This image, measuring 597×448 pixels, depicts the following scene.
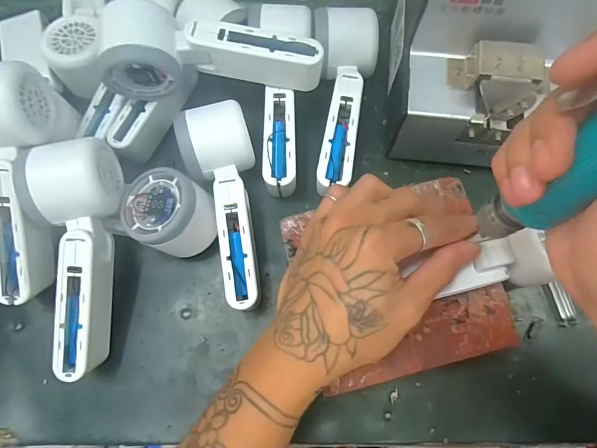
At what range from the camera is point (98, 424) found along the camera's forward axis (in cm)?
31.0

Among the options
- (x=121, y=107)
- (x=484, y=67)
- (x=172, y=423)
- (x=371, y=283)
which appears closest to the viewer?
(x=371, y=283)

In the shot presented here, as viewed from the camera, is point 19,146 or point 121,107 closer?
point 19,146

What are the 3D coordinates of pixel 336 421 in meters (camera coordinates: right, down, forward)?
(0.029, 0.149, 0.318)

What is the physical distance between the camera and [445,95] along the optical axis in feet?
0.979

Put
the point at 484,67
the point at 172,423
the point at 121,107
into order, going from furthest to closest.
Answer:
the point at 121,107 → the point at 172,423 → the point at 484,67

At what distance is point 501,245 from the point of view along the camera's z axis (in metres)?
0.287

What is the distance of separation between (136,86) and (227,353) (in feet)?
0.724

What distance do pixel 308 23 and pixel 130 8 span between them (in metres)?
0.139

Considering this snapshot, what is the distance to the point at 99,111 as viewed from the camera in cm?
34.7

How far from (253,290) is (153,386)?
0.109 meters

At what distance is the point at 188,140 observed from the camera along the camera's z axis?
31.9cm

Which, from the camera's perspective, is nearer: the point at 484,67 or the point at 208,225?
the point at 484,67

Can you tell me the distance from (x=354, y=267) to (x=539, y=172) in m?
0.102

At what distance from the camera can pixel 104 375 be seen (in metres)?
0.322

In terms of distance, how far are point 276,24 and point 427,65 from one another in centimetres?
12.9

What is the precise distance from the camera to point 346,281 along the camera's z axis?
231mm

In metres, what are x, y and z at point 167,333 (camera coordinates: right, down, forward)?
(-0.103, 0.086, 0.332)

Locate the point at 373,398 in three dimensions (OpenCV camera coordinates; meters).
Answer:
(0.057, 0.131, 0.316)

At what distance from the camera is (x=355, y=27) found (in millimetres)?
348

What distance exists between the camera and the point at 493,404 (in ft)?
1.033

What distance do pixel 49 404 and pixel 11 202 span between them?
14.9 centimetres
